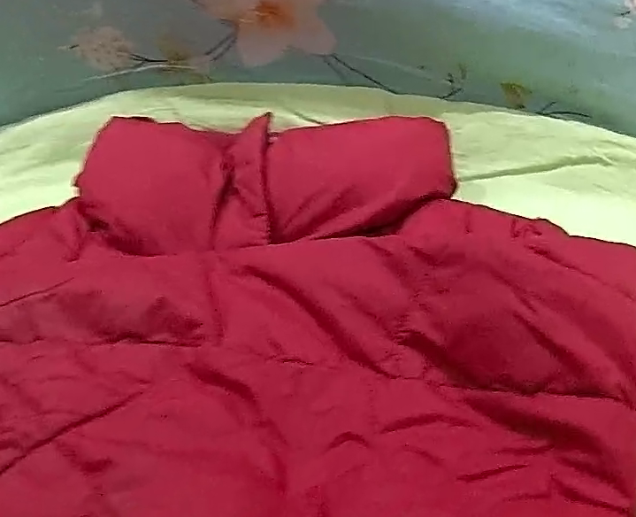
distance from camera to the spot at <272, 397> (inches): 8
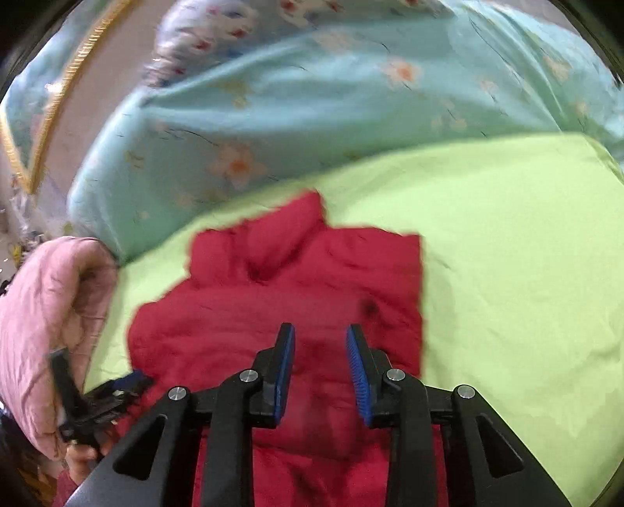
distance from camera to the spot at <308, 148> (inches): 14
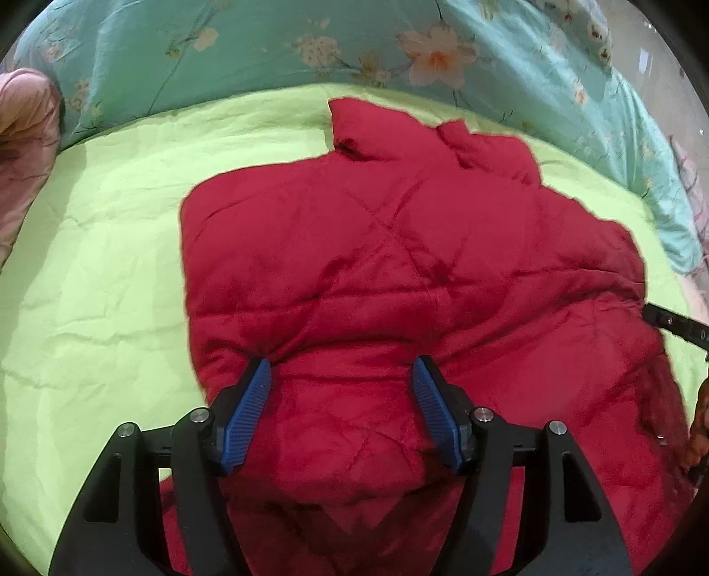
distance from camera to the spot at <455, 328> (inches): 5
